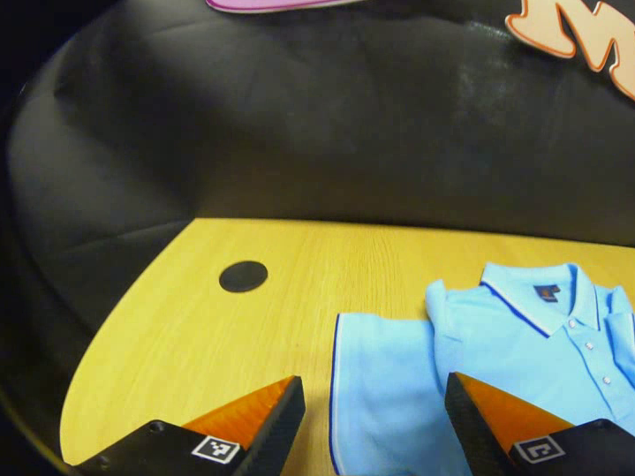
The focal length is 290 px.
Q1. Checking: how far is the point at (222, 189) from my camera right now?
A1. 370 mm

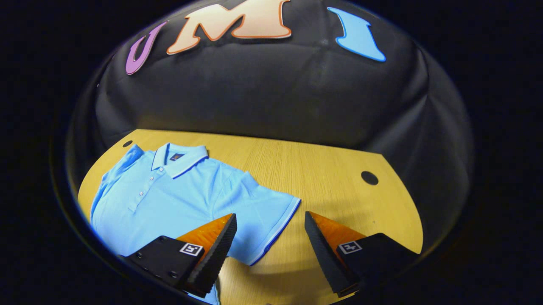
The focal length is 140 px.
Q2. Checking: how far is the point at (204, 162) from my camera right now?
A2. 288 mm

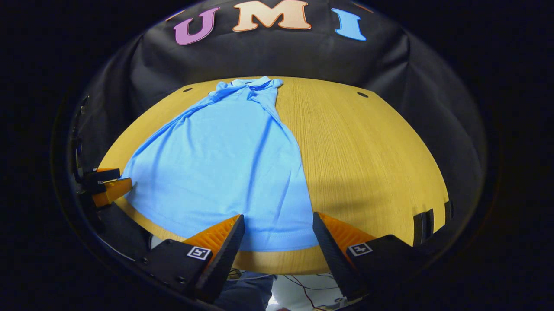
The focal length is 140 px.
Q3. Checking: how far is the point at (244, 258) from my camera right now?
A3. 116 mm

